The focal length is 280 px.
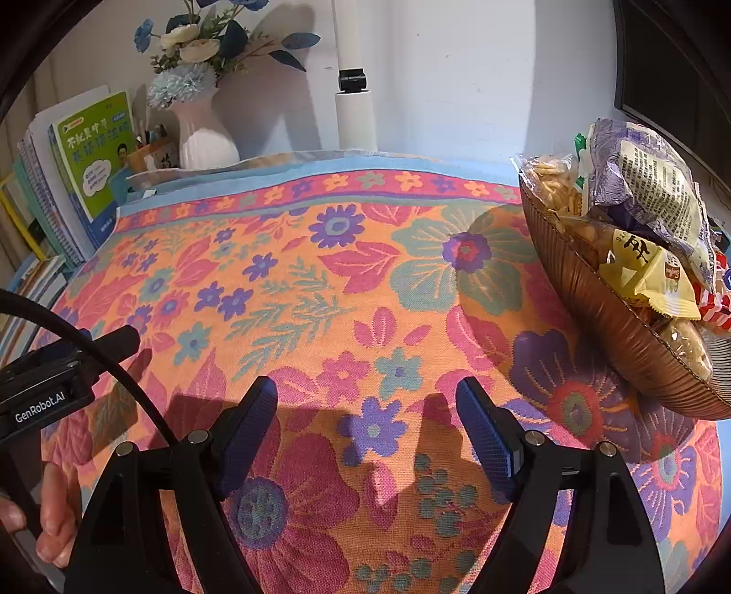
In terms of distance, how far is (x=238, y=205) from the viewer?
304 mm

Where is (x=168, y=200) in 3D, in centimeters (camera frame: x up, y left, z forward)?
(15.8, 29.7, 32.8)

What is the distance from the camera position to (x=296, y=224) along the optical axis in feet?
0.834

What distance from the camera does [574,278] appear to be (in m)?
0.101

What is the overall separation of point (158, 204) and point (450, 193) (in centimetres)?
41.7

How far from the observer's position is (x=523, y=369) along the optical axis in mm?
137

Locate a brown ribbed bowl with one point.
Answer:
[608,315]

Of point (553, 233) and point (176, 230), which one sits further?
point (176, 230)

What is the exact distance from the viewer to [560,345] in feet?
0.462

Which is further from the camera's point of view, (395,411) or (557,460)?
(395,411)

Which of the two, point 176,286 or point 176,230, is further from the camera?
point 176,230

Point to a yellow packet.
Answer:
[649,274]

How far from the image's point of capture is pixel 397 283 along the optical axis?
0.195 meters

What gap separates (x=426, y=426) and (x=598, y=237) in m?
0.135

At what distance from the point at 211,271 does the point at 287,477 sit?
18.5 centimetres

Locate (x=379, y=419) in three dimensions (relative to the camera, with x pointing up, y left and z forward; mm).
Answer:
(-57, -8, 131)

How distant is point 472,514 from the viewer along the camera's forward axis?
9.3cm

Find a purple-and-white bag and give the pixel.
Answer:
(649, 183)

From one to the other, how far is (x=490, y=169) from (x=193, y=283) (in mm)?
425

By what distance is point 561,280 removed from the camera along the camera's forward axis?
118mm
